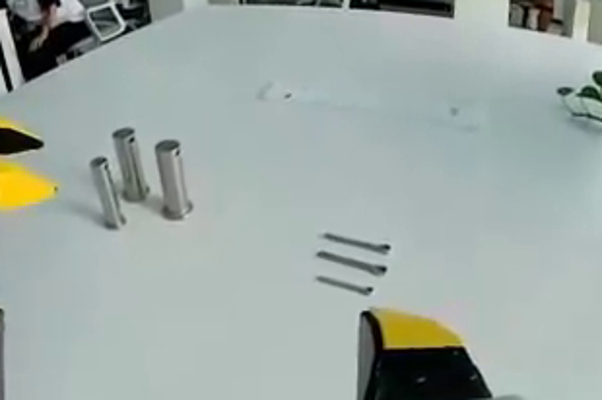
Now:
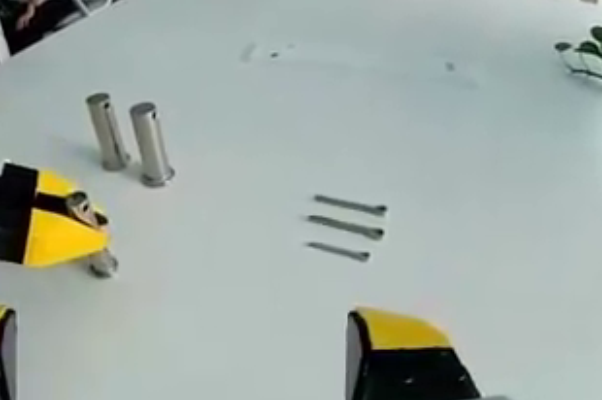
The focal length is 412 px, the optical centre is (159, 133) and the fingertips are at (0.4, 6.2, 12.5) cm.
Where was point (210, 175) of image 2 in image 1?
[226, 211]
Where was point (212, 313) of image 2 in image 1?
[225, 340]
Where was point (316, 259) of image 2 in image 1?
[323, 293]
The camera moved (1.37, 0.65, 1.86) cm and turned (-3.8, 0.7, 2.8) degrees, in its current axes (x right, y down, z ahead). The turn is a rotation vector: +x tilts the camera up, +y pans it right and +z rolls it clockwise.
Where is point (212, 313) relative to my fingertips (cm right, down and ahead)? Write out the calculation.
Match in image 1: (225, 340)
Lens distortion: too large to triangulate
Estimated depth ≈ 21.2 cm
Right of the camera ≈ 3.0 cm
Down from the camera ≈ 10.0 cm
Offset = (right, down, depth) - fingertips = (3.0, 10.0, 21.2) - (0.4, 6.2, 12.5) = (2.6, 3.8, 8.7) cm
Would closing now pinch that exact spot? no
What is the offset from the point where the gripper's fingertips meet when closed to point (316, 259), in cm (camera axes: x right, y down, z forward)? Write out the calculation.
Match in image 1: (323, 293)
Lens distortion: too large to triangulate
Estimated depth ≈ 22.8 cm
Right of the camera ≈ 9.5 cm
Down from the camera ≈ 7.6 cm
Offset = (right, down, depth) - fingertips = (9.5, 7.6, 22.8) - (0.4, 6.2, 12.5) = (9.1, 1.4, 10.3) cm
Would closing now pinch that exact spot? no
